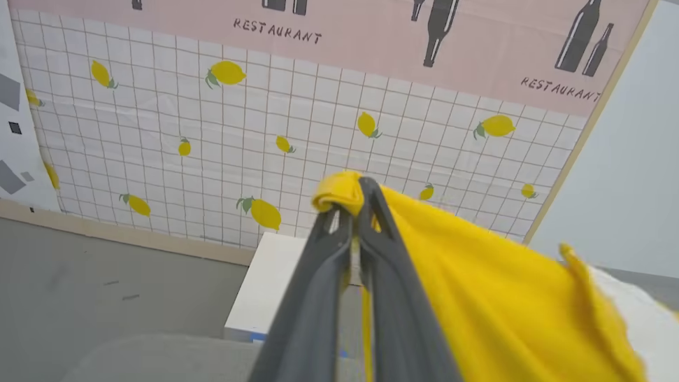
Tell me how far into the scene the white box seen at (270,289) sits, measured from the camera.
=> approximately 76.6 cm
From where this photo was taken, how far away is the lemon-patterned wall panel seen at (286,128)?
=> approximately 73.7 cm
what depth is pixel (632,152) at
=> approximately 91.0 cm
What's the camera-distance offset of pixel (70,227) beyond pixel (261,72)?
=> approximately 25.9 cm
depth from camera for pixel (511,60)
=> approximately 63.8 cm
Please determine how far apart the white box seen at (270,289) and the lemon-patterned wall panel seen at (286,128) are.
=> approximately 35.6 cm
